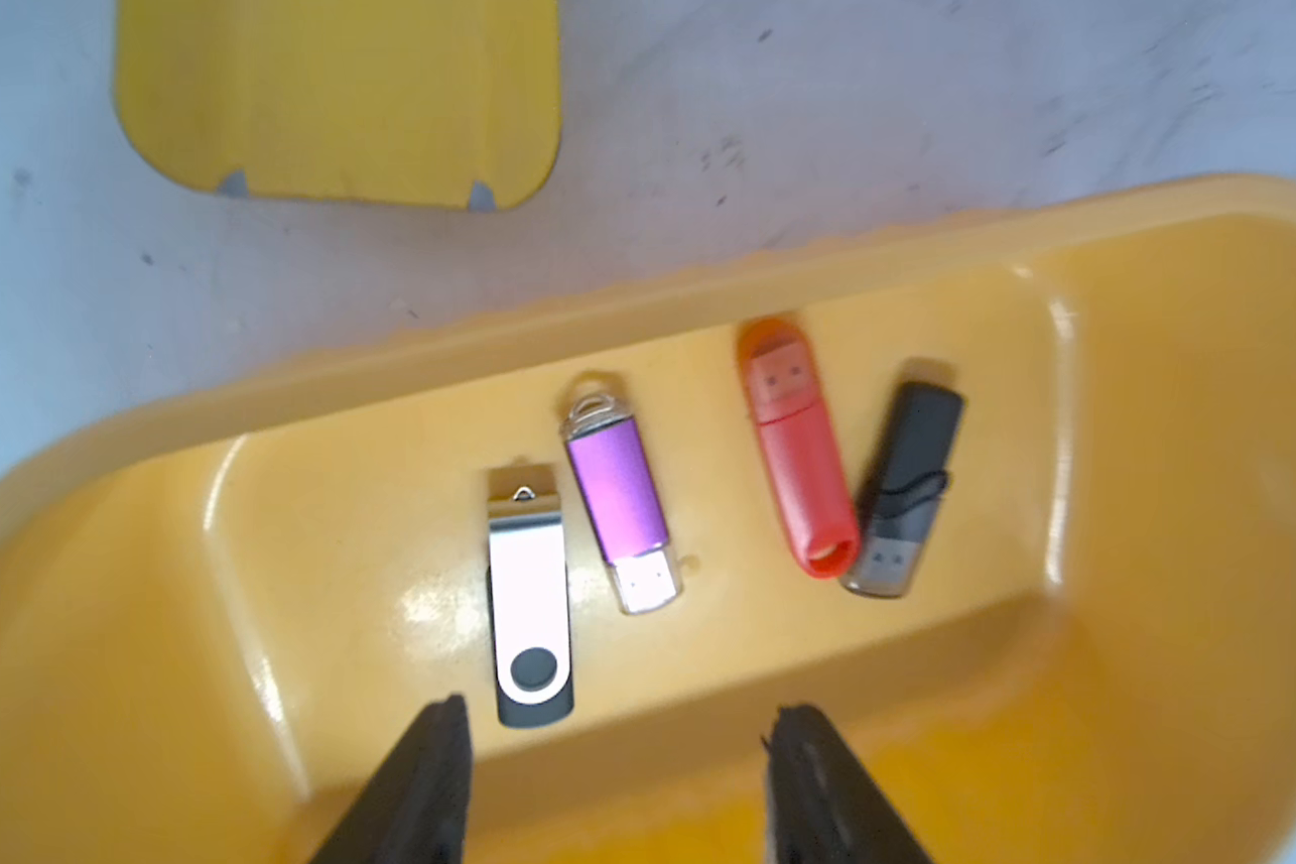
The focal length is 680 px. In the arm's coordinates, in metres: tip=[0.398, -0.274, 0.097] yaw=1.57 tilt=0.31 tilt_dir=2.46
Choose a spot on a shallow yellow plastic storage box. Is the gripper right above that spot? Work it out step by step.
Shallow yellow plastic storage box: at (178, 629)
Spot straight below the gripper: (576, 518)
Offset right in the image ≈ -0.085 m
Offset up in the image ≈ -0.012 m
Image right, in the arm's axes = (cos(yaw), sin(yaw)) = (cos(1.57), sin(1.57)) = (0.001, 1.000)
Image up, in the arm's axes = (-sin(yaw), cos(yaw)) = (-1.000, 0.001)
Move = offset right * image right + offset up * image up = -0.085 * (0.001, 1.000) + (-0.012) * (-1.000, 0.001) = (0.012, -0.085) m
Goal = tip + move = (0.398, -0.274) + (0.012, -0.085) = (0.410, -0.359) m
Length of the move = sqrt(0.012^2 + (-0.085)^2) = 0.086 m
Lined up (within 0.02 m)? 0.086 >= 0.02, so no
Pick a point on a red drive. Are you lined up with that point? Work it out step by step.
Red drive: at (777, 360)
Spot straight below the gripper: (576, 518)
Offset right in the image ≈ 0.046 m
Offset up in the image ≈ 0.035 m
Image right, in the arm's axes = (cos(yaw), sin(yaw)) = (cos(1.57), sin(1.57)) = (0.001, 1.000)
Image up, in the arm's axes = (-sin(yaw), cos(yaw)) = (-1.000, 0.001)
Move = offset right * image right + offset up * image up = 0.046 * (0.001, 1.000) + 0.035 * (-1.000, 0.001) = (-0.035, 0.046) m
Goal = tip + move = (0.398, -0.274) + (-0.035, 0.046) = (0.363, -0.228) m
Length of the move = sqrt((-0.035)^2 + 0.046^2) = 0.058 m
Lined up (within 0.02 m)? 0.058 >= 0.02, so no
